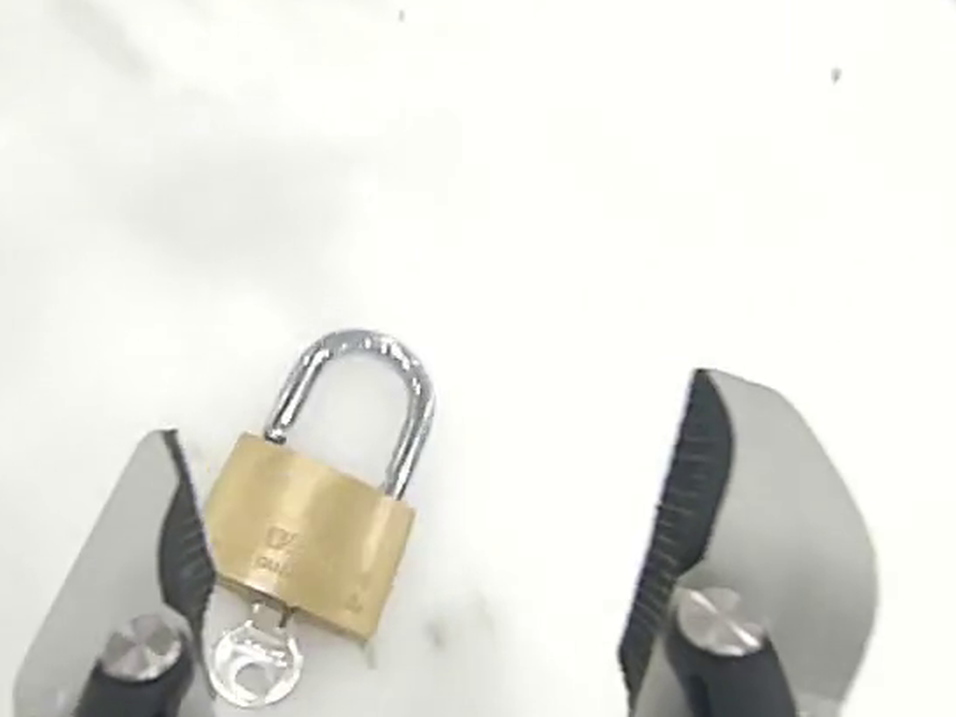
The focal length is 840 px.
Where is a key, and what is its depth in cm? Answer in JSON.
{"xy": [255, 659], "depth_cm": 19.1}
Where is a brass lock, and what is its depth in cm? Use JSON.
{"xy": [311, 531], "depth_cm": 19.1}
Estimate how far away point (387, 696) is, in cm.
19.4
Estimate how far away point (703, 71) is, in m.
0.29
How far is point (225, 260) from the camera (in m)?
0.23
